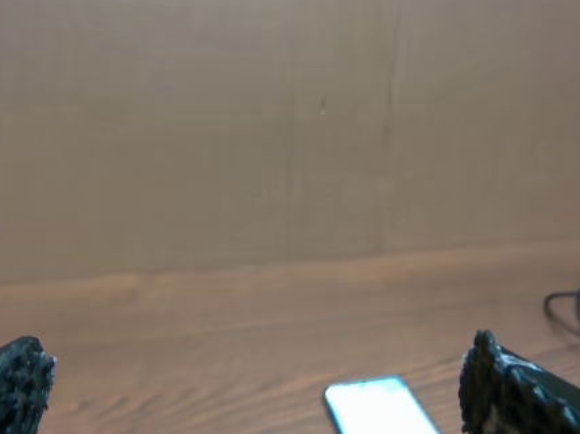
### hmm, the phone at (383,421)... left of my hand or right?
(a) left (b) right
(b)

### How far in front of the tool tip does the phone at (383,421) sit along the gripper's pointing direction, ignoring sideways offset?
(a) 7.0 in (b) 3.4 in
(a)

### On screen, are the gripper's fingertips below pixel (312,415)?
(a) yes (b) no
(b)

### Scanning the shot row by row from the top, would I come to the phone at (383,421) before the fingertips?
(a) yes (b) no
(b)

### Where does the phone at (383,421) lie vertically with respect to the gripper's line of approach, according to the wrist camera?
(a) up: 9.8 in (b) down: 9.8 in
(b)

